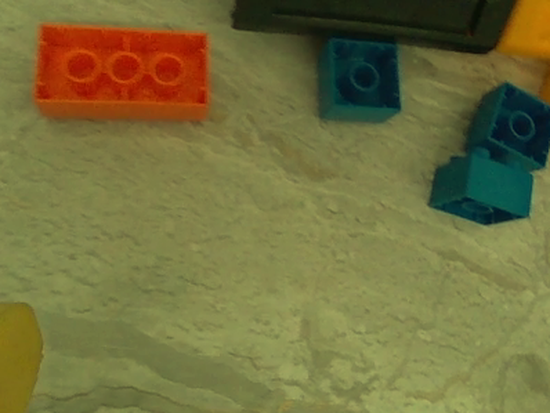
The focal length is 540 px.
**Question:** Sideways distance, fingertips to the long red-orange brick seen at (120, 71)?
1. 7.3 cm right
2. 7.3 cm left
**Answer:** 2. 7.3 cm left

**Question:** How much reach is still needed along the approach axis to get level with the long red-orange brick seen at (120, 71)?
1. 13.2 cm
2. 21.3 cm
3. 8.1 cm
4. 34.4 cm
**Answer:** 1. 13.2 cm

